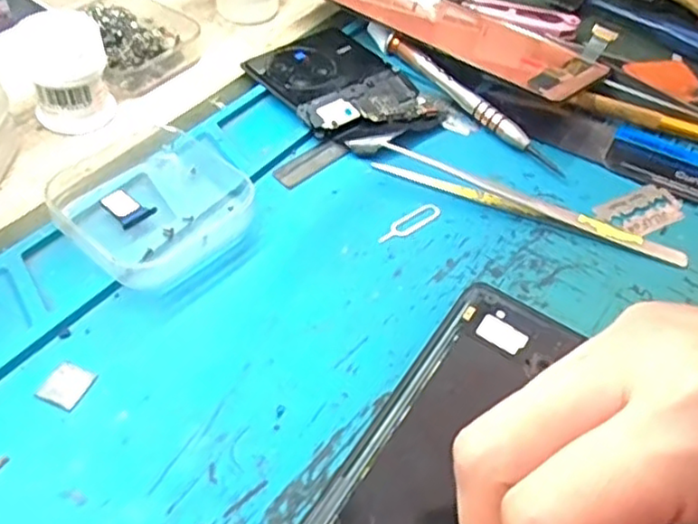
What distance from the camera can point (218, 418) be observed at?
8.34 inches

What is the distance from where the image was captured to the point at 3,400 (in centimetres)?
20.8

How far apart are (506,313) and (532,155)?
0.10 metres

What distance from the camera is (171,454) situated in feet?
0.67

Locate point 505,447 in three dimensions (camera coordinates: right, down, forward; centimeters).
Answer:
(3.7, 4.4, 15.8)

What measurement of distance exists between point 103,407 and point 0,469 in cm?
3.2

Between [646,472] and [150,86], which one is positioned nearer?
[646,472]

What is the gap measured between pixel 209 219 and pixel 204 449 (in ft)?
0.30

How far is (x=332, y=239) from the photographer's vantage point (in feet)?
0.87

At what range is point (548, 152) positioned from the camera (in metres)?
0.31

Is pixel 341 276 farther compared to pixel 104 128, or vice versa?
pixel 104 128

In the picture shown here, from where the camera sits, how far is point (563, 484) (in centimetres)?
14.2

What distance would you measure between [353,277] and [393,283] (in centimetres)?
1.6

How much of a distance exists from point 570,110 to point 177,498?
25.8cm

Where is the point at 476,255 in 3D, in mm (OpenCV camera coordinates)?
(51, -3, 266)

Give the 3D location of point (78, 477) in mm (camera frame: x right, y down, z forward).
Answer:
(-79, 63, 196)

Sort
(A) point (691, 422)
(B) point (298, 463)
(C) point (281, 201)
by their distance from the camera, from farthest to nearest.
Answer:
(C) point (281, 201)
(B) point (298, 463)
(A) point (691, 422)

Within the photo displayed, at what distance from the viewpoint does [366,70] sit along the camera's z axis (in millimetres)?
332

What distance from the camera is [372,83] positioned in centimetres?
32.7

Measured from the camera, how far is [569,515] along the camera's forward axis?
13.8 centimetres

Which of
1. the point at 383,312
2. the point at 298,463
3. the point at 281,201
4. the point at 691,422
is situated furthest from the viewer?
the point at 281,201

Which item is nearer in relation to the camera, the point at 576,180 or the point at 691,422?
the point at 691,422

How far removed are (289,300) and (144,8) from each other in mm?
209
